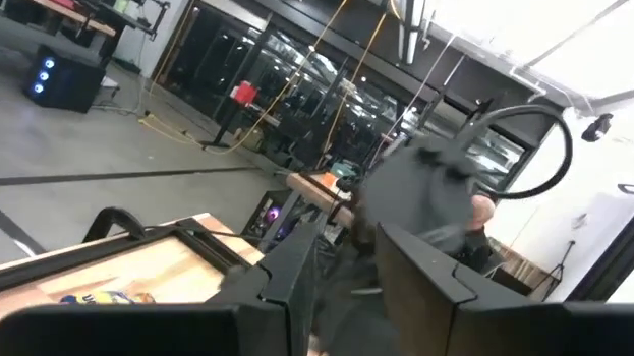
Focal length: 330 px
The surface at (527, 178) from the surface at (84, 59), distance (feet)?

16.9 feet

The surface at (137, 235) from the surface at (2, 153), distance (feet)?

7.5 feet

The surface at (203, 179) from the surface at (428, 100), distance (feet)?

10.2 feet

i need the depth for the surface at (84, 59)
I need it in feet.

10.6 feet

